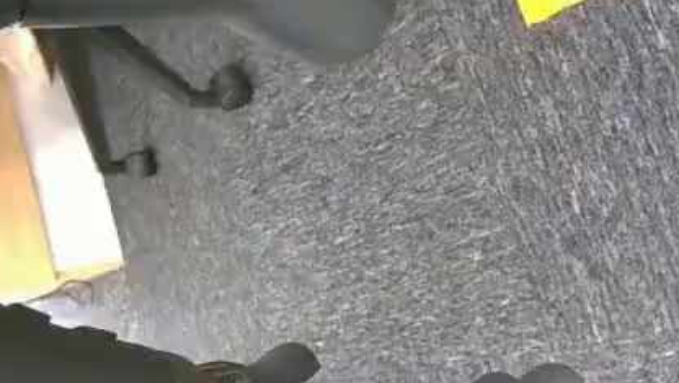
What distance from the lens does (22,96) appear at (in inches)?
62.17

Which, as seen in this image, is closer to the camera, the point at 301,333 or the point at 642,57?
the point at 642,57

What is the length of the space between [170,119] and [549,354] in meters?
0.862

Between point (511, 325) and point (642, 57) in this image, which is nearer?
point (642, 57)

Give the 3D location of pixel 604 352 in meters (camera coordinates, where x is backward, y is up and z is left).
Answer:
(-0.722, -0.171, -0.280)

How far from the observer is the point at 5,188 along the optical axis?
1566 mm

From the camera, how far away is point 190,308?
139.6cm

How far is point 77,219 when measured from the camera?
5.300 feet

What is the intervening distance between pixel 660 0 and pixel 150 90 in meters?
1.012

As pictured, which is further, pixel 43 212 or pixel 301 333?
pixel 43 212

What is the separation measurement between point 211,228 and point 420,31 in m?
0.611

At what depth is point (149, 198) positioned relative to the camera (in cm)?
147.2

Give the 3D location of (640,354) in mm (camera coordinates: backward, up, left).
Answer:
(-690, -166, -305)

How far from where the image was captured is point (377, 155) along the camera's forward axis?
940 millimetres

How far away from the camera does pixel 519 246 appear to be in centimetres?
78.6

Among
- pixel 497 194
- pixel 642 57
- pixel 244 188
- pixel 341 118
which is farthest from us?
pixel 244 188

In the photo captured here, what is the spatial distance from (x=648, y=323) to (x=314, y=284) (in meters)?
0.530

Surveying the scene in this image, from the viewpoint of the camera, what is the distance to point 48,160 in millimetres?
1588

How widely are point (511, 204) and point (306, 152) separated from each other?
0.370 meters

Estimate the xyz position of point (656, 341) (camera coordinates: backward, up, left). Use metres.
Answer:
(-0.676, -0.149, -0.316)

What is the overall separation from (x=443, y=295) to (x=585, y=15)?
1.254 feet

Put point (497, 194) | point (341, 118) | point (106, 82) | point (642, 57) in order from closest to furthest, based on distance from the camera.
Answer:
point (642, 57), point (497, 194), point (341, 118), point (106, 82)

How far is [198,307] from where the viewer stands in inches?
54.00
